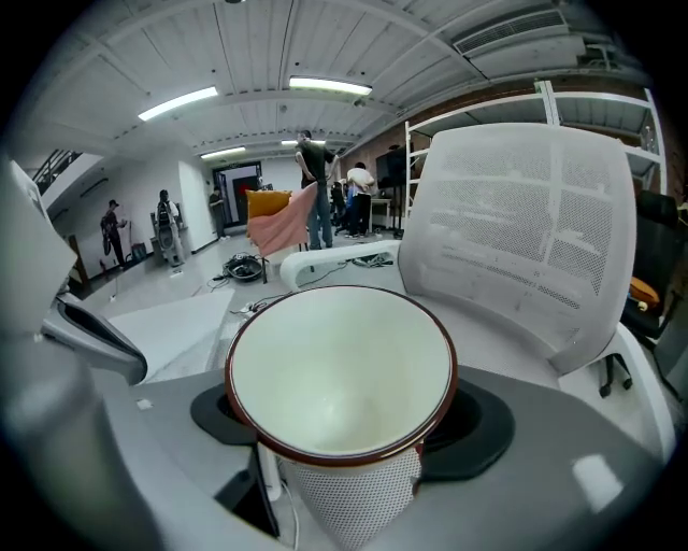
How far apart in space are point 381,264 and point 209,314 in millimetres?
1590

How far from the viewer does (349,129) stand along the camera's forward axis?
144.34 inches

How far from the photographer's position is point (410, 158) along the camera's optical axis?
6.843 ft

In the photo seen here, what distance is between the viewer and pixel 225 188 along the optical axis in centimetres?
481.3

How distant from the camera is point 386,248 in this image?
1.262ft

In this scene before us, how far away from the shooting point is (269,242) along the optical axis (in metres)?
1.398

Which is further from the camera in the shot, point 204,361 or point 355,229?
point 355,229

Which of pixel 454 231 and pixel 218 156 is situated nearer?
pixel 454 231

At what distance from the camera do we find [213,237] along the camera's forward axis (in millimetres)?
4339

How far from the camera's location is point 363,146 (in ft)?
13.139

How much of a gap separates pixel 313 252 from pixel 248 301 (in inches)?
44.19

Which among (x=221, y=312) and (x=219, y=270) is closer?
(x=221, y=312)

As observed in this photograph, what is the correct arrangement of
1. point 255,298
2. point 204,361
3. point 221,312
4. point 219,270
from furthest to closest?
1. point 219,270
2. point 255,298
3. point 221,312
4. point 204,361

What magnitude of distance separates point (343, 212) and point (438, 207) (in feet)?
10.564

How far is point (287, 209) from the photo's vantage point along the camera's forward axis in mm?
1319

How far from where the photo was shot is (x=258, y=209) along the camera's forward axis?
1.218 meters

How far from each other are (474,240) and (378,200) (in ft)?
11.933

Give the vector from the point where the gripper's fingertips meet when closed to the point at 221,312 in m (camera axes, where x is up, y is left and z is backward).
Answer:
(-0.023, 0.284, -0.228)

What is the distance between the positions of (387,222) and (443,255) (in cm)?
366.6

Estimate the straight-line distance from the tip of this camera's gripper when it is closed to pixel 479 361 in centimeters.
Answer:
26.6

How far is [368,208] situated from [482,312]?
3.131 m

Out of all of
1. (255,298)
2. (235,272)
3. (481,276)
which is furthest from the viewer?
(235,272)

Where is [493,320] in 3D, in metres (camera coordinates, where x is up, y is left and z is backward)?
(-0.082, -0.314, -0.264)

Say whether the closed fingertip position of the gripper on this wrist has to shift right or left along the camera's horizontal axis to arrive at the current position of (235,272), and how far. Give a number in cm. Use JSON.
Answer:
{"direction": "left", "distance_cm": 110.7}

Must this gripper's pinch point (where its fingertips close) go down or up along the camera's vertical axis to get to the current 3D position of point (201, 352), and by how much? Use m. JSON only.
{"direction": "down", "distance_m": 0.076}

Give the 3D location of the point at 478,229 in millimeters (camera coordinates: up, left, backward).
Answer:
(100, -264, -258)

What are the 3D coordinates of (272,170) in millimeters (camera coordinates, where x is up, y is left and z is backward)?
(3631, 2342, -4533)
